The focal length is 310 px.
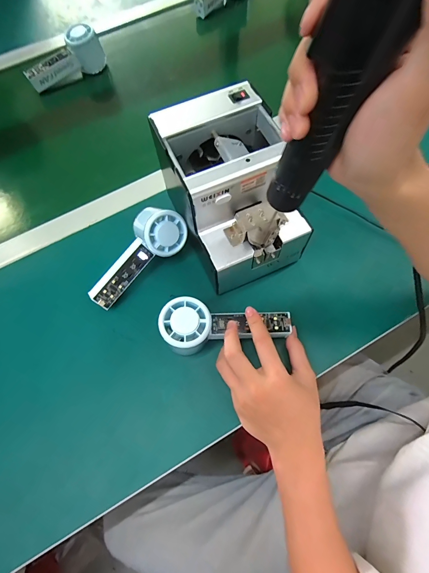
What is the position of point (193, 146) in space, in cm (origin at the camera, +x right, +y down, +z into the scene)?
(-2.4, -16.4, 35.9)

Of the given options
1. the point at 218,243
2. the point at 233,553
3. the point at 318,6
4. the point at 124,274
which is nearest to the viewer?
the point at 318,6

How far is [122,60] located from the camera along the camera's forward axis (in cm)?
63.0

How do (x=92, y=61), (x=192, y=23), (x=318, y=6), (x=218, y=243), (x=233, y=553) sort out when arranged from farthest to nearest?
1. (x=192, y=23)
2. (x=92, y=61)
3. (x=233, y=553)
4. (x=218, y=243)
5. (x=318, y=6)

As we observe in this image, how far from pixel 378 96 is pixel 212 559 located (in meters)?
0.576

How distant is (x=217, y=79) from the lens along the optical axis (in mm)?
771

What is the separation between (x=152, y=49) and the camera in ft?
2.155

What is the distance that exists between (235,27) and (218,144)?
60.6 centimetres

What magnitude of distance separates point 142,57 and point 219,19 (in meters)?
0.200

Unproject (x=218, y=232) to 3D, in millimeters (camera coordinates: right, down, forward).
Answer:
(4, -62, 354)

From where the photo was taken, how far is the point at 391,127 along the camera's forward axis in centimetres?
15.7

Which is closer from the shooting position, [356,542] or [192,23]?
[356,542]

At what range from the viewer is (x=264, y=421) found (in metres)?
0.321

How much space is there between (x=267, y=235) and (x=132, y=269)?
0.580 feet

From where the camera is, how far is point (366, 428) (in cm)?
45.9

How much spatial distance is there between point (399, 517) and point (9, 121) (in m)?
1.262

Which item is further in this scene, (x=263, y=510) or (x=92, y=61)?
(x=92, y=61)

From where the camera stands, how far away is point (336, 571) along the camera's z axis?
285 millimetres

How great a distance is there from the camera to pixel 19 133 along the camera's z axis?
3.156 feet

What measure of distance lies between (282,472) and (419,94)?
0.336 meters

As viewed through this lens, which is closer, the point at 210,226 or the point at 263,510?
the point at 210,226

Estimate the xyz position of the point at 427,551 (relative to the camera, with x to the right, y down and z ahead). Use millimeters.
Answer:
(189, 235, 272)

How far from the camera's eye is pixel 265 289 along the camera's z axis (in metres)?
0.424
